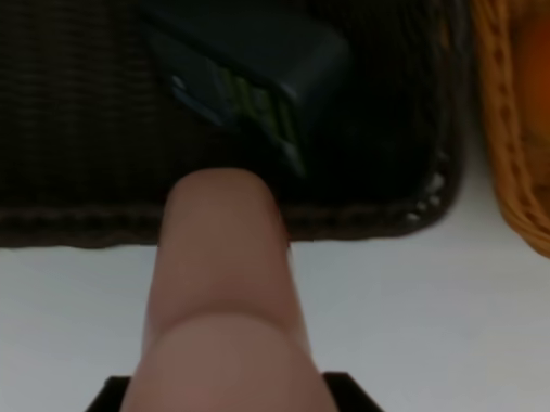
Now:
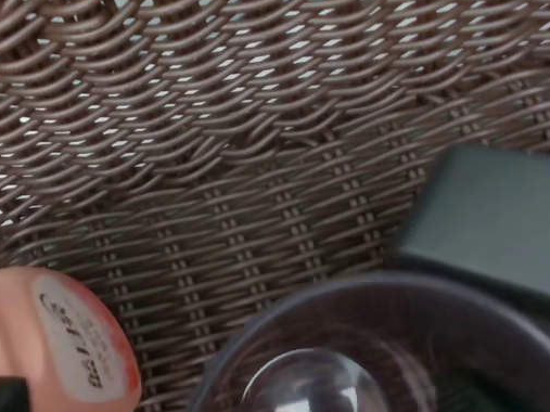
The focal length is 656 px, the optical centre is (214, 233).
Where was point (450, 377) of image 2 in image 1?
on the gripper
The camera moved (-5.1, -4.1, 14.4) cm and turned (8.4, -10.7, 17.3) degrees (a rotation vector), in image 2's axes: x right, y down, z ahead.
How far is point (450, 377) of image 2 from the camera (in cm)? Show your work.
Same point in image 1: it moves with the camera, so can't triangulate
Estimated depth ~ 11.6 cm
